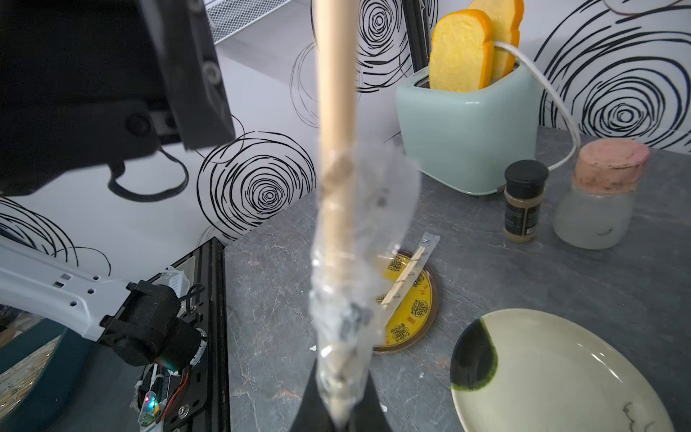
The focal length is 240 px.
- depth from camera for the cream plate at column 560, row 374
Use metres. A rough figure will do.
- 0.23 metres
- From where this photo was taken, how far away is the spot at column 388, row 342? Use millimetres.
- 305 millimetres
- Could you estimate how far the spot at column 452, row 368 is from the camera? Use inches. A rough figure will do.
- 10 inches
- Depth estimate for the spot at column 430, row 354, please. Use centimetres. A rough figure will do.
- 29 centimetres
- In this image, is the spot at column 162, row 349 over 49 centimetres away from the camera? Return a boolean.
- false
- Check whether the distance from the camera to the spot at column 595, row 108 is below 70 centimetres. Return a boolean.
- true
